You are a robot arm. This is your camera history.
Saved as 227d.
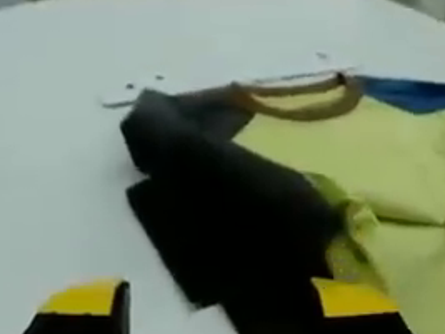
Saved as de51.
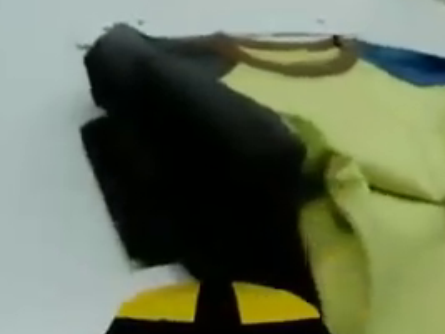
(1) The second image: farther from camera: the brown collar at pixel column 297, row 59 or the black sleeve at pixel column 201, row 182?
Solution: The brown collar
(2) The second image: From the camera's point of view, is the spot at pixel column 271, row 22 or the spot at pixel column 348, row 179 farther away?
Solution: The spot at pixel column 271, row 22
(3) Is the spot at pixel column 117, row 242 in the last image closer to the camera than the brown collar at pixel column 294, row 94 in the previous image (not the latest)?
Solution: Yes
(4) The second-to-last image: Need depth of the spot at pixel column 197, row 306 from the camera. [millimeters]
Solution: 155 mm
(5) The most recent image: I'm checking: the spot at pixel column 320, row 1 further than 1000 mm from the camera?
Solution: No
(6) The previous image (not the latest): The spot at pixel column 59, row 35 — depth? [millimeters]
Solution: 457 mm
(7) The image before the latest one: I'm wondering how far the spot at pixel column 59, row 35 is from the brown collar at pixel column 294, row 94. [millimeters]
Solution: 361 mm
